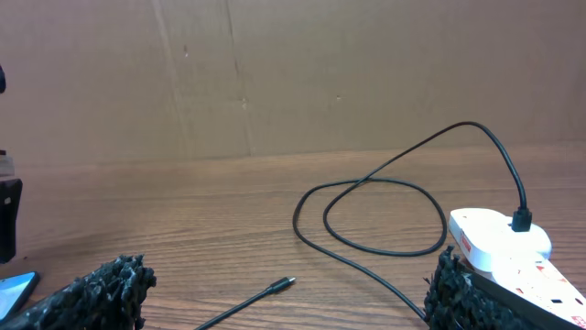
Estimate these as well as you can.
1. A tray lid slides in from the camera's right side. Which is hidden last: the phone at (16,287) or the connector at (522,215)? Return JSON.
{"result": "the phone"}
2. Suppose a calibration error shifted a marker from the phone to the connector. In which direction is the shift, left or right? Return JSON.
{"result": "right"}
